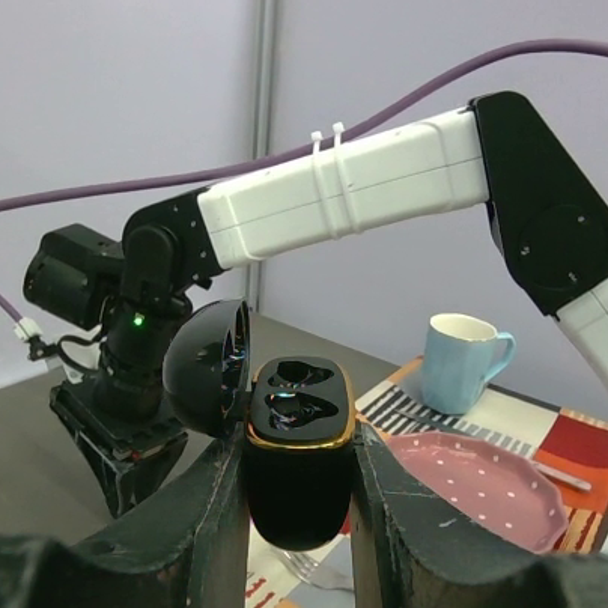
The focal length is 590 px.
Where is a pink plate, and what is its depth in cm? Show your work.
Position in the image: (494, 485)
Edges: (415, 433), (563, 531)
Size in the image = √((563 − 415)² + (531 − 433)²) = 178 px
True size ≈ 18.1 cm
Depth = focal length × true size ÷ size in the image = 590 × 18.1 ÷ 178 = 60.0 cm
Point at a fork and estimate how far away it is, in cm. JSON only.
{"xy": [321, 575], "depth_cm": 48.4}
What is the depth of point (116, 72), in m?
0.742
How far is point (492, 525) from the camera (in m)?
0.545
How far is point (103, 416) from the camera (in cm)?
47.4
